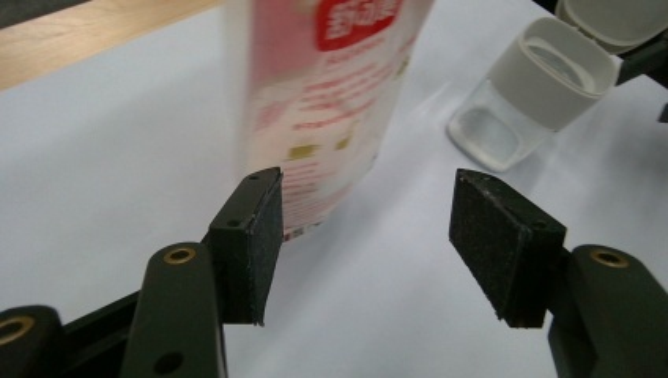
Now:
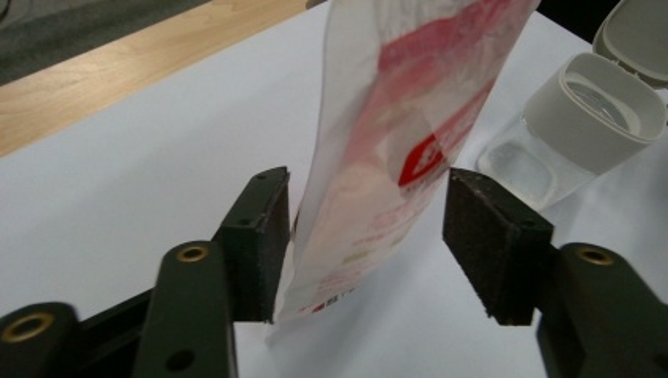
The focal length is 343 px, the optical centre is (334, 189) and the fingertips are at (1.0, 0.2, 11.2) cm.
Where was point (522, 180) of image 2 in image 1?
[490, 143]
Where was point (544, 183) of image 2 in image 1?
[510, 145]
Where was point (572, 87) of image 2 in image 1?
[534, 51]
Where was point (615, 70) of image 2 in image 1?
[573, 34]
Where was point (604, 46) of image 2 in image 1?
[565, 13]
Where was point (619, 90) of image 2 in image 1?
[576, 53]
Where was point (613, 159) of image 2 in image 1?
[569, 116]
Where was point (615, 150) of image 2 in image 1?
[571, 107]
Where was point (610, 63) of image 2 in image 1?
[570, 29]
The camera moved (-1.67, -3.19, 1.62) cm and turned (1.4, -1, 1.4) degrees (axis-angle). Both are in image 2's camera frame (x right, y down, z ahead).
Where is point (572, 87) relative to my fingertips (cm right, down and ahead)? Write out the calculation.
In image 1: (534, 51)
Lens distortion: small
With the camera's turn undone = (534, 51) rotated by (-1.4, 1, -1.4) degrees = (537, 54)
Parallax in x = 537 - 572 = -35 px
Pixels from centre = 537 - 334 = 203 px
Depth = (focal length × move right - pixels from centre × move ahead) / parallax = (343 × (-1.67) - 203 × 1.62) / (-35) = (-572.81 - 328.86) / (-35) = -901.67 / (-35) = 25.8 cm
Right of the camera ≈ 18.1 cm
Down from the camera ≈ -7.8 cm
Offset = (right, down, depth) - fingertips = (18.1, -7.8, 25.8) - (1.0, 0.2, 11.2) = (17.1, -8.0, 14.6) cm
Between the fingers? no
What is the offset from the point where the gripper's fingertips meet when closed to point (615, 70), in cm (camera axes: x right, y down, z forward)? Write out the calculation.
In image 1: (573, 34)
Lens distortion: small
With the camera's turn undone = (573, 34) rotated by (-1.4, 1, -1.4) degrees = (576, 36)
Parallax in x = 576 - 615 = -39 px
Pixels from centre = 576 - 334 = 242 px
Depth = (focal length × move right - pixels from centre × move ahead) / parallax = (343 × (-1.67) - 242 × 1.62) / (-39) = (-572.81 - 392.04) / (-39) = -964.85 / (-39) = 24.7 cm
Right of the camera ≈ 20.5 cm
Down from the camera ≈ -8.7 cm
Offset = (right, down, depth) - fingertips = (20.5, -8.7, 24.7) - (1.0, 0.2, 11.2) = (19.5, -8.9, 13.5) cm
Between the fingers? no
